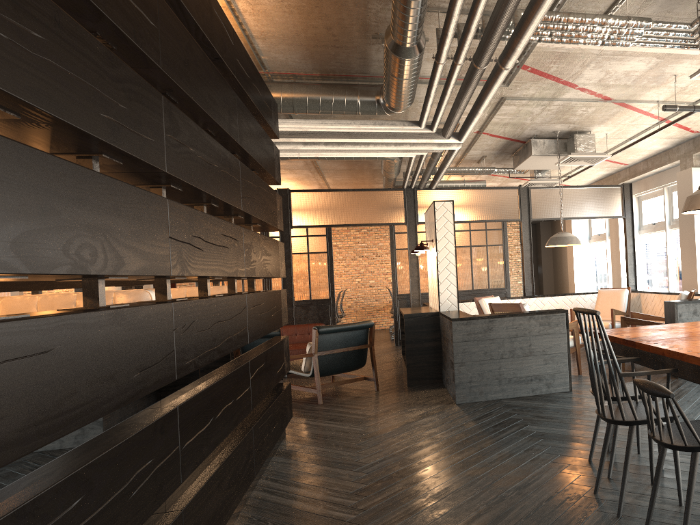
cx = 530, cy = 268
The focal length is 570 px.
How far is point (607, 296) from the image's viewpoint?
8.81 m

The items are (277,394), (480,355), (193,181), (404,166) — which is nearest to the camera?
(193,181)

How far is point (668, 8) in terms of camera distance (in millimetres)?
4151

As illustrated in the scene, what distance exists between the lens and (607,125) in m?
7.50

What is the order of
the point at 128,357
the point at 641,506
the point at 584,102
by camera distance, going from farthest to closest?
the point at 584,102, the point at 641,506, the point at 128,357

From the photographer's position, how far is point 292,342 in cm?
830

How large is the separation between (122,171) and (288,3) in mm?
2212

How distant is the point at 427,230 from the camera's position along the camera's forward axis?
7.57 m

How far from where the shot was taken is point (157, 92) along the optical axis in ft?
6.78

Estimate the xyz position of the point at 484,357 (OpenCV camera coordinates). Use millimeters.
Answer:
(-445, 872, 5531)

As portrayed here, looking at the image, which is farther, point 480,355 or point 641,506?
point 480,355

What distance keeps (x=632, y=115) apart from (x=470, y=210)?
144 inches

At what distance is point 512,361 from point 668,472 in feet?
8.05

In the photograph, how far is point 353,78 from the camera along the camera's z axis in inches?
206

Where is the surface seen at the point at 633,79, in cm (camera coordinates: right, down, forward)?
(103, -189, 570)

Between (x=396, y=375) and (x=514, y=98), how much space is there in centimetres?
371

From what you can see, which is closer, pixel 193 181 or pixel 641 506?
pixel 193 181

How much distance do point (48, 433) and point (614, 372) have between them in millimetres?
2494

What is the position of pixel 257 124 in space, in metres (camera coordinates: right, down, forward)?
(-1.86, -0.98, 3.86)

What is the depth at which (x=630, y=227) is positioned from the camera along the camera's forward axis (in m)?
10.5

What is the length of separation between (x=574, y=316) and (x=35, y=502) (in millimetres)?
7463

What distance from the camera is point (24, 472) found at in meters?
1.29

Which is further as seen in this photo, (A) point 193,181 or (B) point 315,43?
(B) point 315,43
